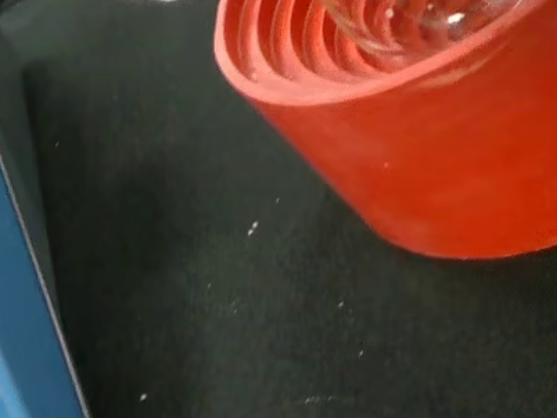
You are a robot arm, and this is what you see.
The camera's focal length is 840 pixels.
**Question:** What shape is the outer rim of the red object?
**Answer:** Rounded, like a ring

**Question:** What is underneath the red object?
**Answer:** A dark, speckled surface

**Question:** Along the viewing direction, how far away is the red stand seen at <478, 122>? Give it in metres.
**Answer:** 0.133 metres.

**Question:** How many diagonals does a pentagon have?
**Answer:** A pentagon has five diagonals.

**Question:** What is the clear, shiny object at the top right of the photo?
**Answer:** A piece of clear glassware

